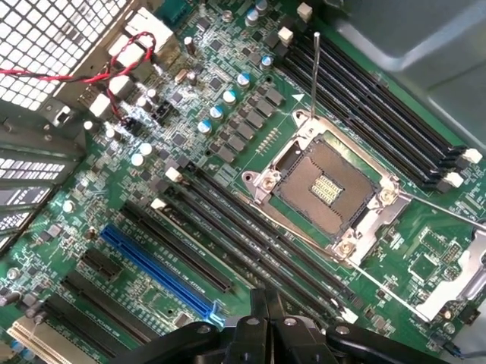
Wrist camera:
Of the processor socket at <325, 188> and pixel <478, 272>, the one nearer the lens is pixel <478, 272>.
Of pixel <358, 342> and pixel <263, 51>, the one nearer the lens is pixel <358, 342>.
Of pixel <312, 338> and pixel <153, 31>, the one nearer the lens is pixel <312, 338>.
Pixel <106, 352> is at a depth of 7.7 in.
